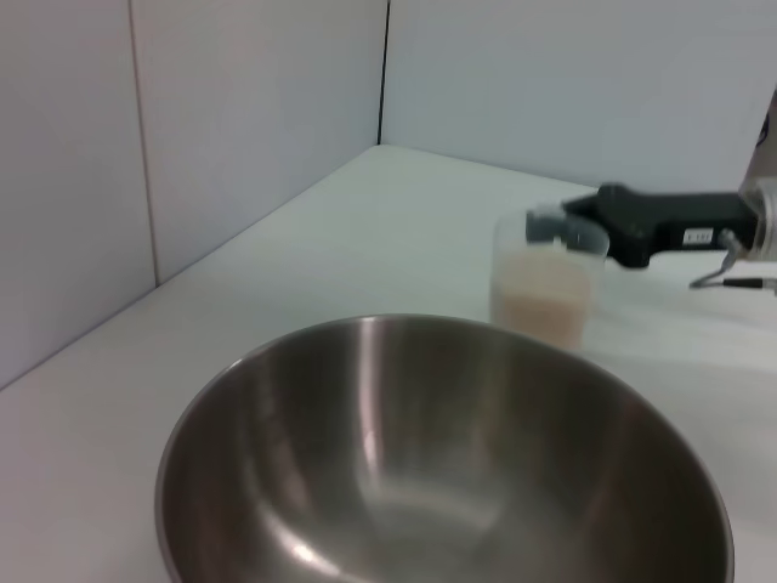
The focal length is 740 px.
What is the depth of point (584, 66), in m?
0.74
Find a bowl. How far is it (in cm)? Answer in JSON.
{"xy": [384, 448], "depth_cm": 40.0}
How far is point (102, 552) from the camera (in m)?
0.36
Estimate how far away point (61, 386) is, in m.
0.46
